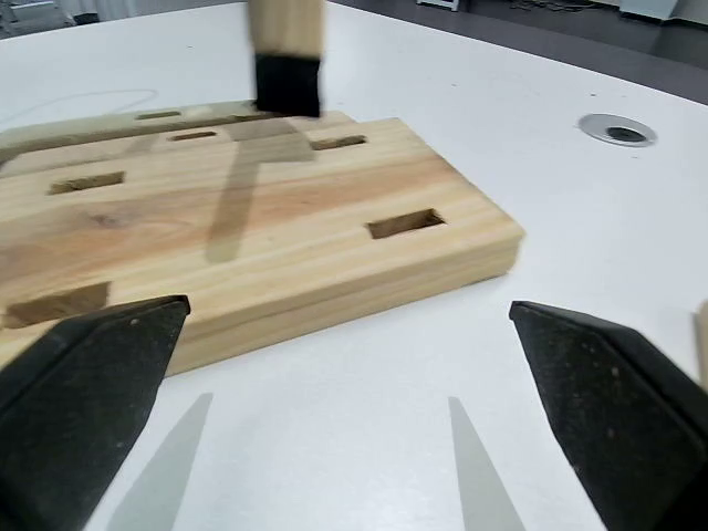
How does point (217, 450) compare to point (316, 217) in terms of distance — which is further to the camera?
point (316, 217)

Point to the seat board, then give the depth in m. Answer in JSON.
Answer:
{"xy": [267, 238], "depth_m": 0.145}

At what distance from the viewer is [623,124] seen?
0.290 m

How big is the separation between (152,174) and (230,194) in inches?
1.90

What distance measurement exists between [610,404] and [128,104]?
39.7 centimetres

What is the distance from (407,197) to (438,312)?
0.061 m

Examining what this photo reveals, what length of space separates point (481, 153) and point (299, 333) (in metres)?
0.203

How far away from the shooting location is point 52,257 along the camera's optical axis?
0.136 m

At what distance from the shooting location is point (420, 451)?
11.3 centimetres

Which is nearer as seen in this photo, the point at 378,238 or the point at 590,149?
the point at 378,238

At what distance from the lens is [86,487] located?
0.063 metres

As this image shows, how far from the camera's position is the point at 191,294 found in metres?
0.124

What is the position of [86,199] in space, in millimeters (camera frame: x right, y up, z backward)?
(-128, 41, -162)

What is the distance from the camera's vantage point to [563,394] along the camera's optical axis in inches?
2.98

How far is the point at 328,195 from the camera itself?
6.65 inches

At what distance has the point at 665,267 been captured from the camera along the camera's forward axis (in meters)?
0.173

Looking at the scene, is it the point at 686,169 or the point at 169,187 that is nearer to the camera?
the point at 169,187

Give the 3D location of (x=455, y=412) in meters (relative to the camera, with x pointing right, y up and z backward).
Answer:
(0.037, -0.046, -0.122)
